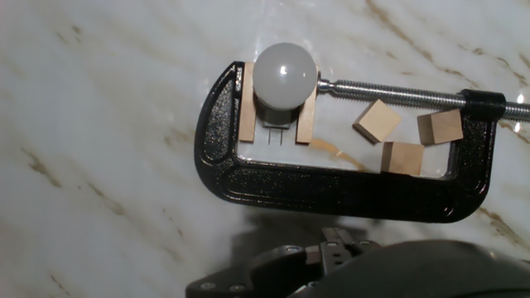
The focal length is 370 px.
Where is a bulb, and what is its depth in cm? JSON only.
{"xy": [284, 77], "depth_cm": 27.5}
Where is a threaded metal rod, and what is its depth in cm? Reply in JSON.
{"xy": [344, 89], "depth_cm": 36.7}
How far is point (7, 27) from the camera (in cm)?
37.7
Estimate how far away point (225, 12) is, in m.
0.381
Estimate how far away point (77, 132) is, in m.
0.382
